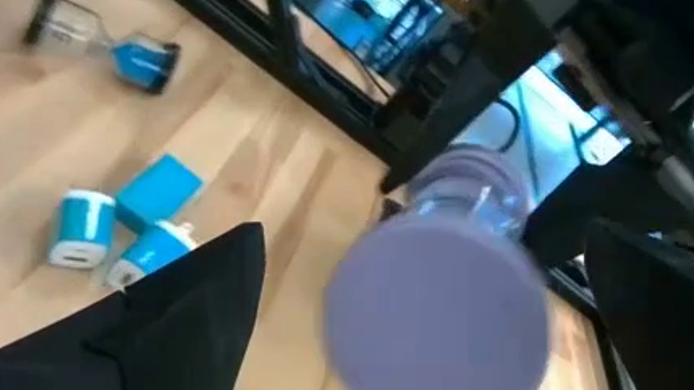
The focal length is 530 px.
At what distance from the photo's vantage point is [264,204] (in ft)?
1.450

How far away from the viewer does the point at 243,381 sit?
1.105ft

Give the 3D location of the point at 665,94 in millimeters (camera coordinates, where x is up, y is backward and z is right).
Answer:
(31, -153, 98)

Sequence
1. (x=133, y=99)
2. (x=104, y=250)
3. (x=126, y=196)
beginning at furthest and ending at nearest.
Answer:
(x=133, y=99), (x=126, y=196), (x=104, y=250)

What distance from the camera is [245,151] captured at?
0.466 metres

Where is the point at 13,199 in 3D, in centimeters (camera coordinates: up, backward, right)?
(-0.2, -31.8, -19.1)

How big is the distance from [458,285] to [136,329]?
0.174ft

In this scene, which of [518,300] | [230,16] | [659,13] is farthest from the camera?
[230,16]

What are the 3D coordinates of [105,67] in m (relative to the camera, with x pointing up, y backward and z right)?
(0.102, -0.425, -0.190)

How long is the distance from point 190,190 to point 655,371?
342 mm

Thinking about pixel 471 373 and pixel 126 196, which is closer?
pixel 471 373

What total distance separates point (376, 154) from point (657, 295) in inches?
20.39

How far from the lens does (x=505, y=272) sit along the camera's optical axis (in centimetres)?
9.2

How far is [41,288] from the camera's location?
0.979 ft

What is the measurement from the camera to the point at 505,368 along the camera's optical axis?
96mm

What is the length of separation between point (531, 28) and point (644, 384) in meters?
0.107

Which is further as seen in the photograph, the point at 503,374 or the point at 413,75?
the point at 413,75

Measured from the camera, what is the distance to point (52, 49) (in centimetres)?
40.3

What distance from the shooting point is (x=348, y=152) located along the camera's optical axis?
569 millimetres

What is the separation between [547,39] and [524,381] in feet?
0.344

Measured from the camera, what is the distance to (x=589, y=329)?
65.4cm

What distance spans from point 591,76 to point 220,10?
464 mm

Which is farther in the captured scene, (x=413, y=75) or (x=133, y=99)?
(x=413, y=75)
